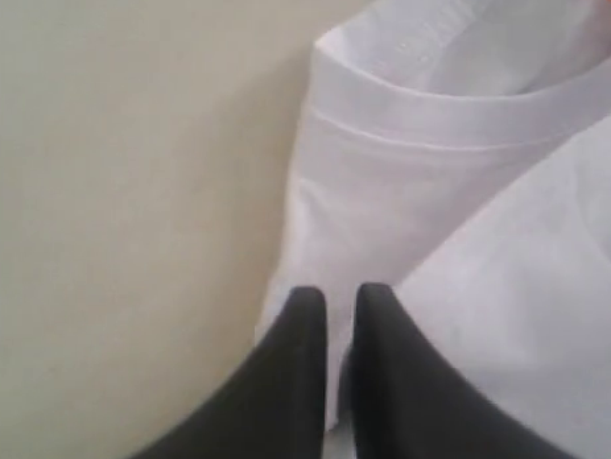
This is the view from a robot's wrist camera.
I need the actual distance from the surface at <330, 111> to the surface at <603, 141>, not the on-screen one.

~9 cm

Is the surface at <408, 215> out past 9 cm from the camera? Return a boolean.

true

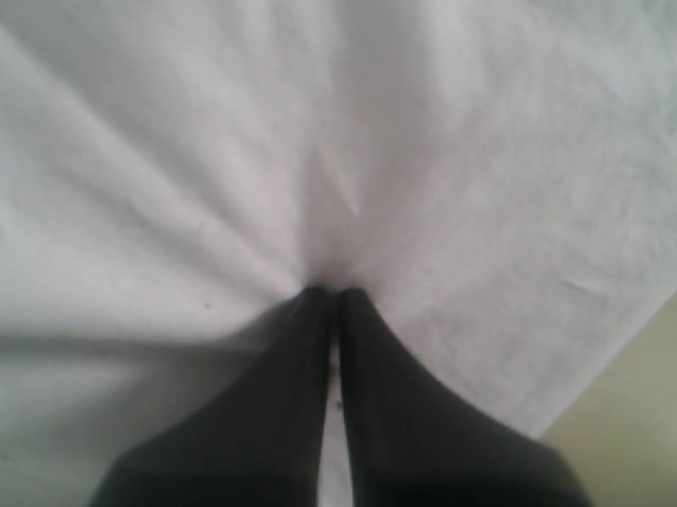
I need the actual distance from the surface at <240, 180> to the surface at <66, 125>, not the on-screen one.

~3 cm

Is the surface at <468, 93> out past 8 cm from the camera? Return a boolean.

true

